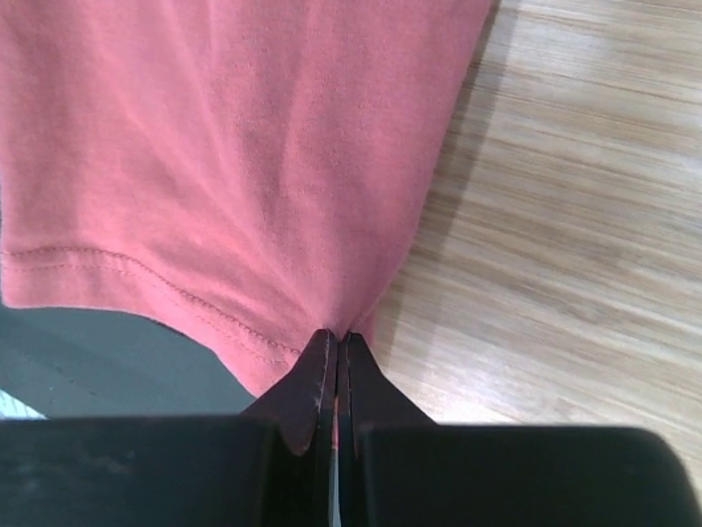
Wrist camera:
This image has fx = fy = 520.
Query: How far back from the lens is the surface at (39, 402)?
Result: ~29.1 cm
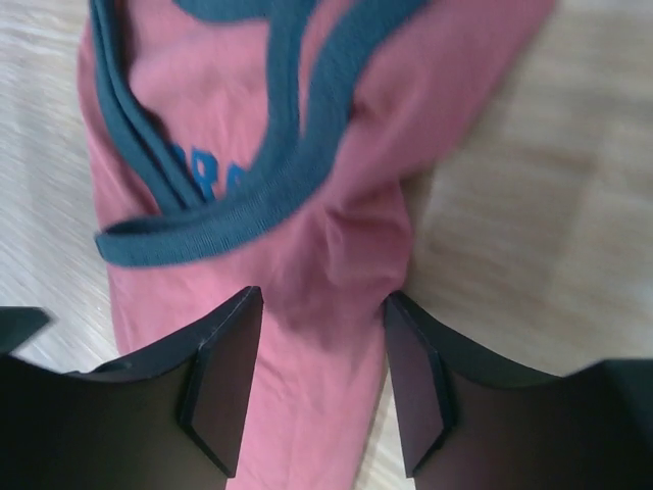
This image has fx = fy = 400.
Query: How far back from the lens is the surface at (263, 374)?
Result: ~18.4 cm
